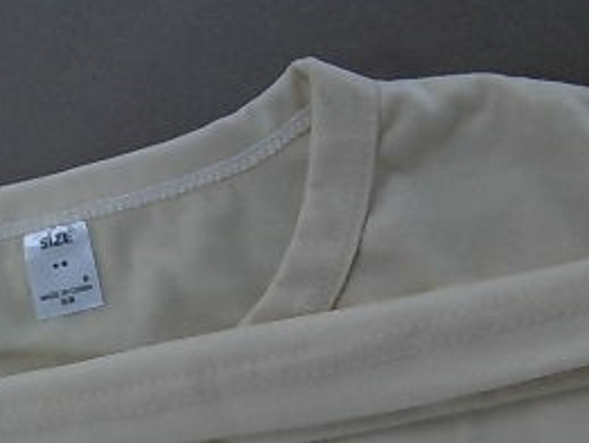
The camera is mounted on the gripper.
distance camera the surface at (341, 369)
A: 5.2 inches
B: 2.4 inches
C: 24.6 inches
D: 11.4 inches
D
Give me the direct distance from the surface at (41, 362) to the surface at (587, 57).
A: 6.8 inches
B: 12.3 inches
C: 3.7 inches
D: 22.5 inches
A
Report the depth value at the surface at (41, 362).
A: 11.7 inches
B: 5.4 inches
C: 3.6 inches
D: 7.9 inches
A
